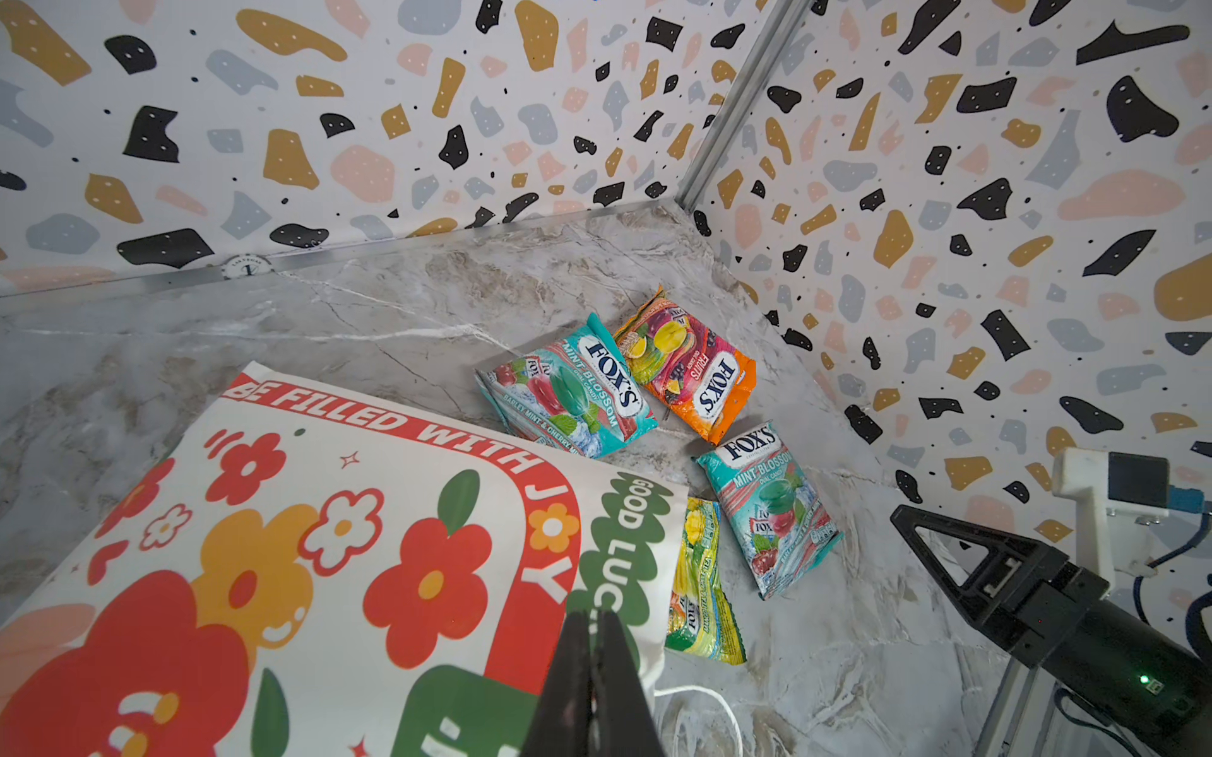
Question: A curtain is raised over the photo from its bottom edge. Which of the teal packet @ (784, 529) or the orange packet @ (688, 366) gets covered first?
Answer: The teal packet

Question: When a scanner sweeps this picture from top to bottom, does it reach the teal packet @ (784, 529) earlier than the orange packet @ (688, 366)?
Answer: No

